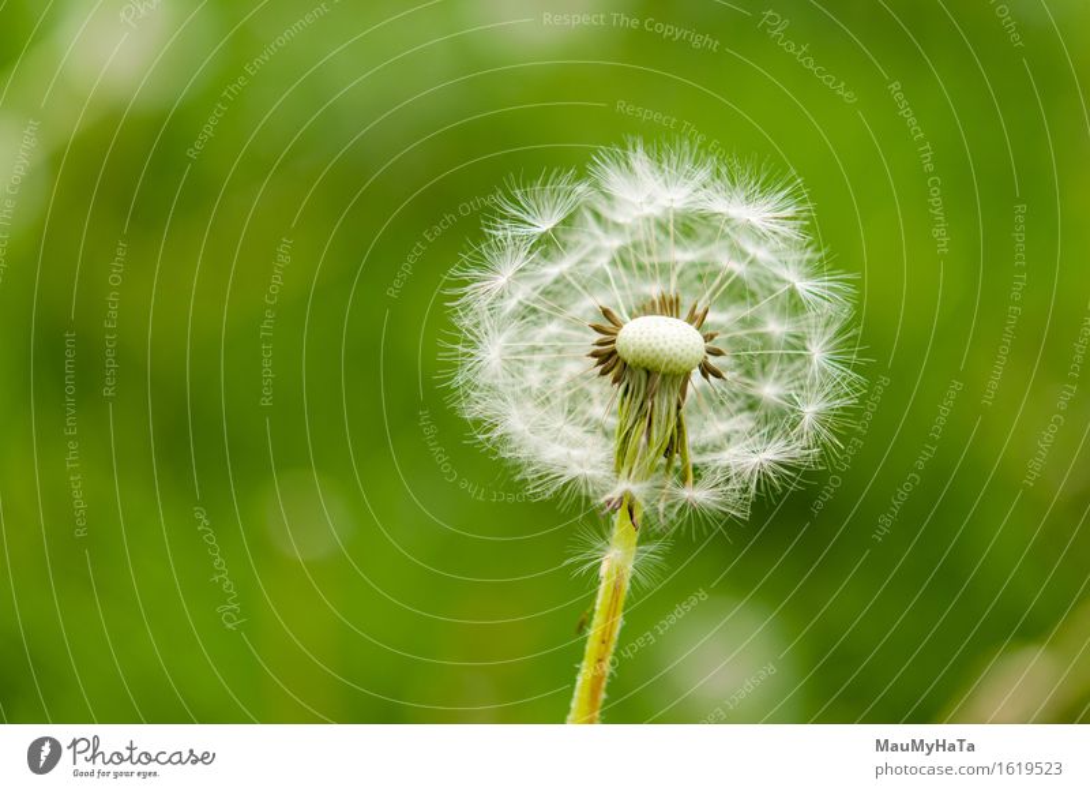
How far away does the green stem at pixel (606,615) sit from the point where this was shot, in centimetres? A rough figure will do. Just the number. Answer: 16
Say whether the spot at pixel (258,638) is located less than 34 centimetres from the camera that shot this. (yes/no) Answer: Yes
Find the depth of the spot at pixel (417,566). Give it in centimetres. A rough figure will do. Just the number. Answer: 24
